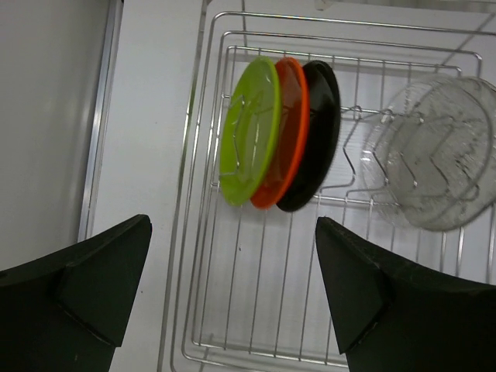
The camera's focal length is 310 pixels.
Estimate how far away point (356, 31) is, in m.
0.382
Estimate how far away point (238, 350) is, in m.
0.377
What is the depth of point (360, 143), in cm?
37.7
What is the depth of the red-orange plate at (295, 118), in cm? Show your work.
True size ≈ 12.5 cm
Opposite edges: (272, 204), (298, 62)
Size in the image = √((298 − 272)² + (204 − 62)²) = 144 px
Depth = focal length × true size ÷ size in the image = 310 × 12.5 ÷ 144 = 26.9 cm
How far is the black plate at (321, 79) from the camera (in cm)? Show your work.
True size ≈ 12.8 cm
Opposite edges: (300, 207), (328, 64)
Size in the image = √((328 − 300)² + (207 − 64)²) = 146 px
Depth = focal length × true size ÷ size in the image = 310 × 12.8 ÷ 146 = 27.2 cm
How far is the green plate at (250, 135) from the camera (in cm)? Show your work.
True size ≈ 14.1 cm
Opposite edges: (237, 205), (264, 57)
Size in the image = √((264 − 237)² + (205 − 57)²) = 150 px
Depth = focal length × true size ÷ size in the image = 310 × 14.1 ÷ 150 = 29.1 cm
